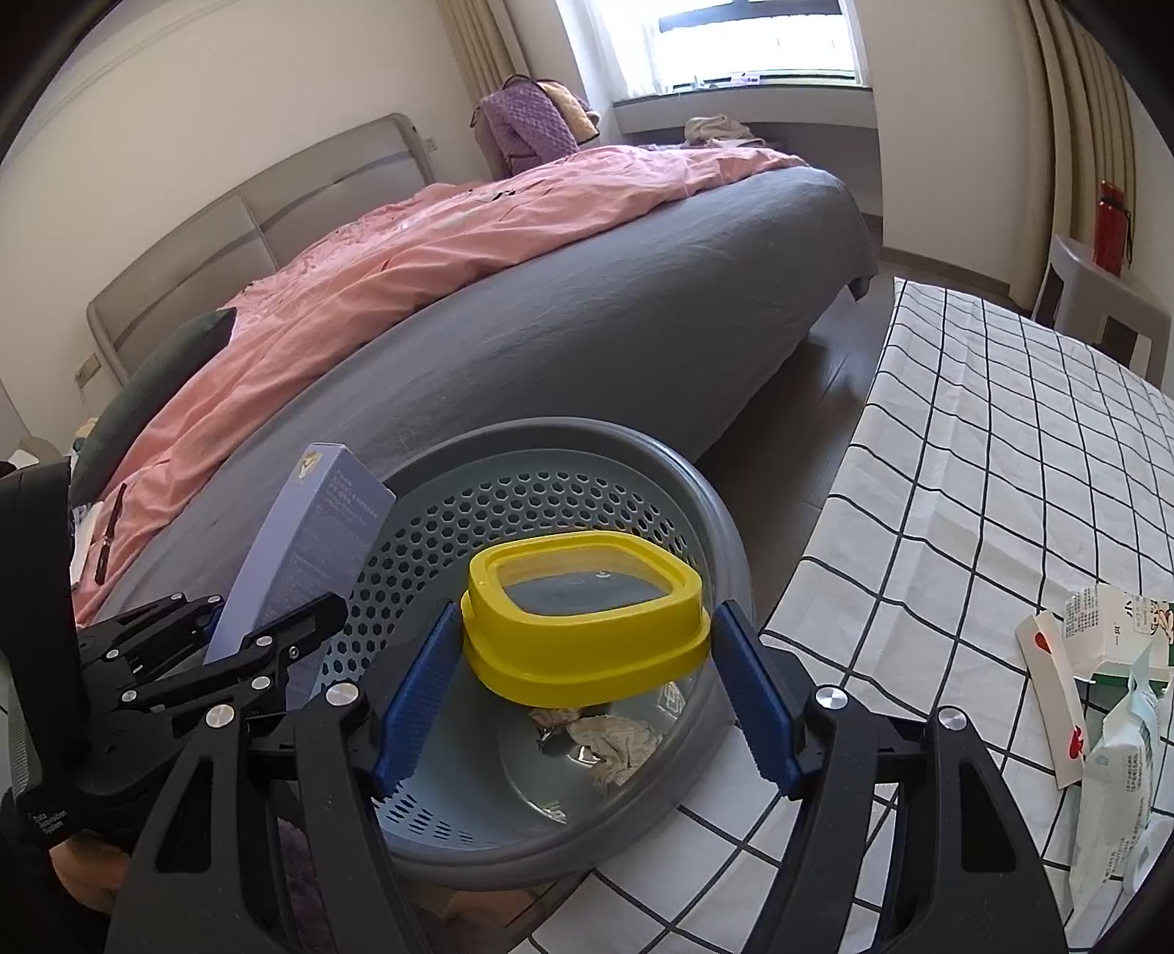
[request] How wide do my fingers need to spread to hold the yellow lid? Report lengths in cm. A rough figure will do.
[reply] 6 centimetres
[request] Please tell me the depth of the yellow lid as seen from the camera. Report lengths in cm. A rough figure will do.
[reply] 10 centimetres
